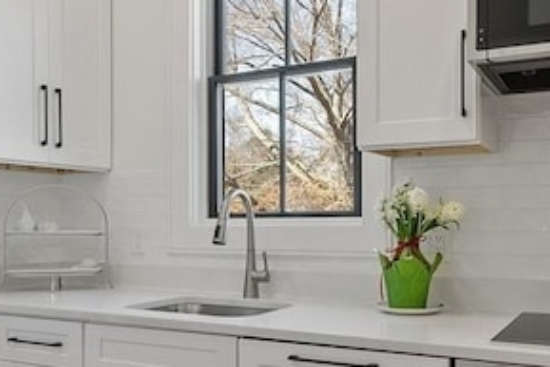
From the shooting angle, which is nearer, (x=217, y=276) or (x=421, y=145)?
(x=421, y=145)

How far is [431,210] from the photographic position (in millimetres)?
2090

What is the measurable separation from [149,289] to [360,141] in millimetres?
1322

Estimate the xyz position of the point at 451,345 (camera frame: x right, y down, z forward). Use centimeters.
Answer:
(44, 40, 154)

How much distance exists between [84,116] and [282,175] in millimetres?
956

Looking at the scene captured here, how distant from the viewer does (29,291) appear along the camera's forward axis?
2.90 m

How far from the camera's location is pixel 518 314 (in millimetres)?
1992

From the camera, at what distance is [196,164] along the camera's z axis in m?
2.90

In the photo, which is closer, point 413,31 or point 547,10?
point 547,10

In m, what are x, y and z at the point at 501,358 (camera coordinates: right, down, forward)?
(0.54, 0.41, 1.48)

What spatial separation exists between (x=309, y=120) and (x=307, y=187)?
29 cm

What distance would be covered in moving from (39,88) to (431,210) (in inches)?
68.7

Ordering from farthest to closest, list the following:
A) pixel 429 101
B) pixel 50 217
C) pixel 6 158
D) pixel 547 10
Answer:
pixel 50 217, pixel 6 158, pixel 429 101, pixel 547 10

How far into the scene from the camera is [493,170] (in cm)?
214

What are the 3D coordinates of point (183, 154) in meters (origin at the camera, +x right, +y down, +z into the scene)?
(-0.40, -0.12, 2.88)

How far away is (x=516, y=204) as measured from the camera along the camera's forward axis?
2093mm

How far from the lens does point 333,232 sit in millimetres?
2469

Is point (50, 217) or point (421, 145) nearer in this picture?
point (421, 145)

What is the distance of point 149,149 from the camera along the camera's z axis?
3.01 meters

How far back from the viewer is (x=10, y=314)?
2.39 meters

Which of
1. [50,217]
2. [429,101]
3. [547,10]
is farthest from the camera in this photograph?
[50,217]

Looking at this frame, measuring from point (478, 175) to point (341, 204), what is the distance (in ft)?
2.11

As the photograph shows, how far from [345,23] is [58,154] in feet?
4.46
